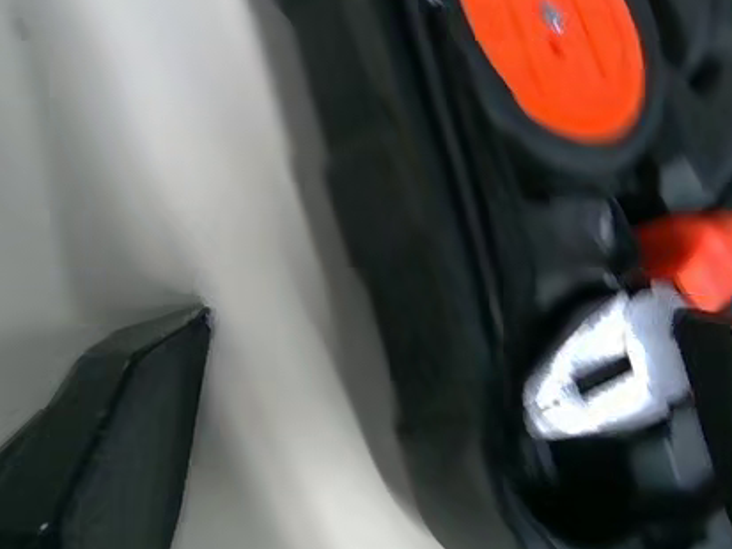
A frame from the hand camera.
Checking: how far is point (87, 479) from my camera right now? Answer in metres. ~0.064 m
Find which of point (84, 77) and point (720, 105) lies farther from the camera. point (720, 105)
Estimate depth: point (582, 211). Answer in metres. ~0.112 m
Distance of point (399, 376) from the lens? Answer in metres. ~0.107 m
